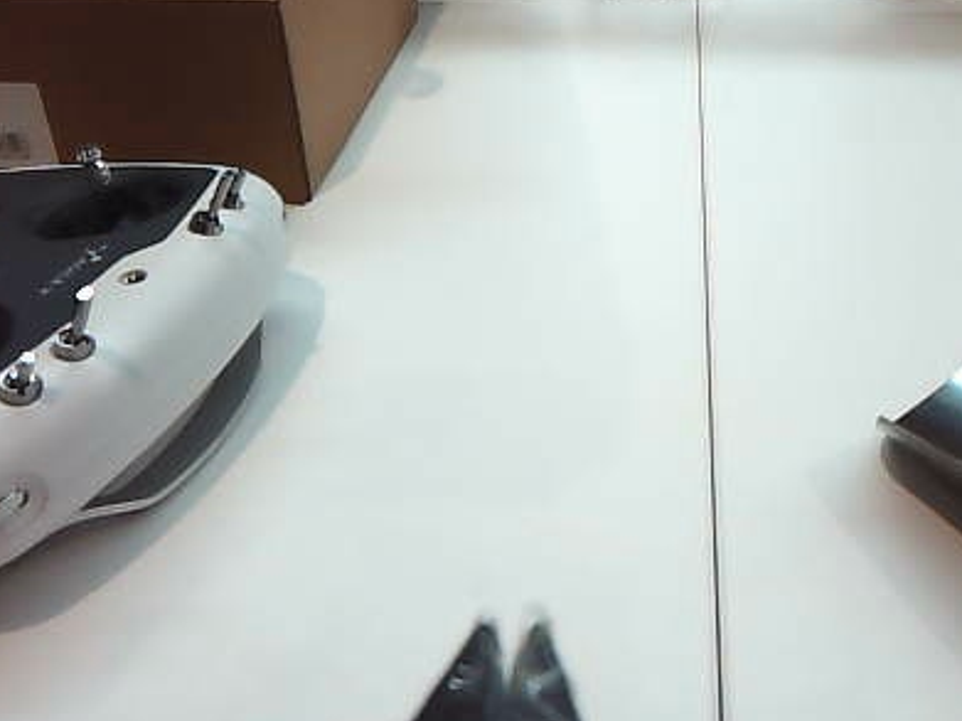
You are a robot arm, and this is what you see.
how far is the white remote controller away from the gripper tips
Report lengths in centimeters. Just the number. 16.5
